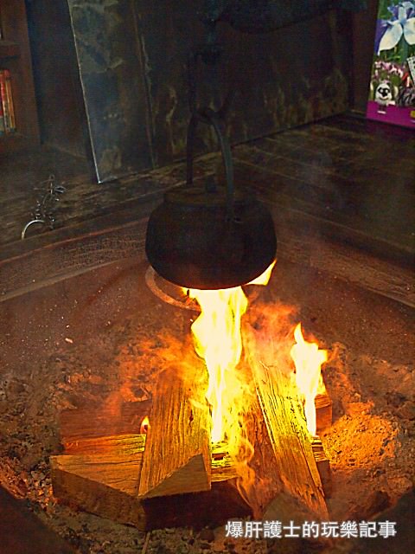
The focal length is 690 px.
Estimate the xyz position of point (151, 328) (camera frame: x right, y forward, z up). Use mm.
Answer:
(-175, 2172, -162)

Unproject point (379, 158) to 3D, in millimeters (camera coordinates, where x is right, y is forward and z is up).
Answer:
(771, 3102, 530)

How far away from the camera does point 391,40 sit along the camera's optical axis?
11.8 feet

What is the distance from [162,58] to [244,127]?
59 centimetres

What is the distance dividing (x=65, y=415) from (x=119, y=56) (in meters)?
1.75

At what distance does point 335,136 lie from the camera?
3.46 meters

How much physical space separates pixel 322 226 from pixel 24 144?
192 cm

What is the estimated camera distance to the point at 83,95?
2.83m

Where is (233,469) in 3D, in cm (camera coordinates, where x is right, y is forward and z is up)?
(5, 148, -41)

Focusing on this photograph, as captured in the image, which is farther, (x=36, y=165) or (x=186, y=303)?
(x=36, y=165)

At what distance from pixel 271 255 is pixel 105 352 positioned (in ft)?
2.55

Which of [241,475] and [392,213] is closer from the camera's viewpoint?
[241,475]

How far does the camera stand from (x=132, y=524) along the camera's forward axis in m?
1.44

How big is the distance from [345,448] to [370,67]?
8.95ft

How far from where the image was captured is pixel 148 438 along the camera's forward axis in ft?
5.06

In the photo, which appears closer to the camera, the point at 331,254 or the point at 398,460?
the point at 398,460

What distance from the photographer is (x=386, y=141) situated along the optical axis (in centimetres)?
338

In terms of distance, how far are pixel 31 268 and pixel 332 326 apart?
0.93 m

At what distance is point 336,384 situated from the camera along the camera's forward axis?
6.34 ft

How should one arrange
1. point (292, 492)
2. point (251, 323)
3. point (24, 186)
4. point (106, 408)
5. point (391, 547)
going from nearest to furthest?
point (391, 547)
point (292, 492)
point (106, 408)
point (251, 323)
point (24, 186)

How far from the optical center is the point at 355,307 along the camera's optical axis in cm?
209

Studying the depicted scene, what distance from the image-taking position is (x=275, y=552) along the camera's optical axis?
1351 mm

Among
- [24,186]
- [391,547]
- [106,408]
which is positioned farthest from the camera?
[24,186]
